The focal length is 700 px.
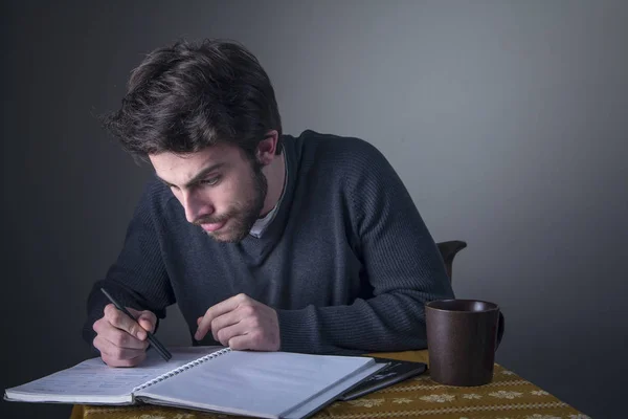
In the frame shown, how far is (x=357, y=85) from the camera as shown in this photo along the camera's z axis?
7.41ft

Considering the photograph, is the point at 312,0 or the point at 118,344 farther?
the point at 312,0

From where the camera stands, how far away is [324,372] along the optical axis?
89cm

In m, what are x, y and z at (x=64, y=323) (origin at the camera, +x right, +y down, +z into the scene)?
(-0.78, 0.36, 2.21)

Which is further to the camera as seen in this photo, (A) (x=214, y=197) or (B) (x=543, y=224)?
(B) (x=543, y=224)

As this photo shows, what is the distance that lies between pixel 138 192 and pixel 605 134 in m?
1.49

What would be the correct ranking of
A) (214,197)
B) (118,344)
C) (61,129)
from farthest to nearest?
(61,129)
(214,197)
(118,344)

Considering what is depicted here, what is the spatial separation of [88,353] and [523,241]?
1431 millimetres

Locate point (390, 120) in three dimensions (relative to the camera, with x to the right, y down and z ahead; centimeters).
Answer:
(25, -29, 228)

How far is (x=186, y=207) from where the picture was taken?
1209 mm

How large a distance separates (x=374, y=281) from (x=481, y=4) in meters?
1.24

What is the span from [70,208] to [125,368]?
1.29m

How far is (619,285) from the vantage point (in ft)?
7.34

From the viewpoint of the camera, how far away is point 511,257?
2262mm

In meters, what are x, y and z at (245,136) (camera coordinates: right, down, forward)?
(-0.12, -0.13, 1.27)

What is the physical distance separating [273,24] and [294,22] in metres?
0.07

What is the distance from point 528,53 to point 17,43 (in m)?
1.56

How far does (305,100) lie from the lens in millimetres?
2270

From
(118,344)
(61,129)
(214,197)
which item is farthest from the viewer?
(61,129)

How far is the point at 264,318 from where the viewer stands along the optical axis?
1.05 metres

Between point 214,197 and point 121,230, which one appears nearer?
point 214,197

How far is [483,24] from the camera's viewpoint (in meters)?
2.21

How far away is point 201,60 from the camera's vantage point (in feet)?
4.10
